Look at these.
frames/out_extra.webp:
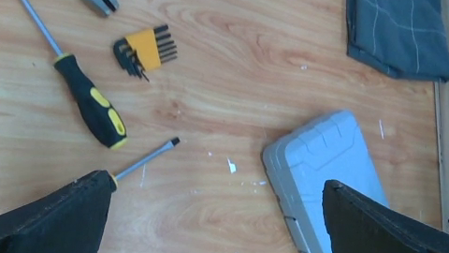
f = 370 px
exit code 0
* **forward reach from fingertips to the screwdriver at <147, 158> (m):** 0.110
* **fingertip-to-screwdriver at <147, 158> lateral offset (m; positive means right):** -0.062
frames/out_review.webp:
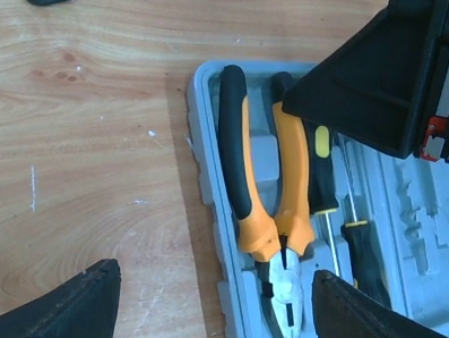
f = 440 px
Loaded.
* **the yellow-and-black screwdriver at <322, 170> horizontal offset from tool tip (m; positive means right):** +0.064
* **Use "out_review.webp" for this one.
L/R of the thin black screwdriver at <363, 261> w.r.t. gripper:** right
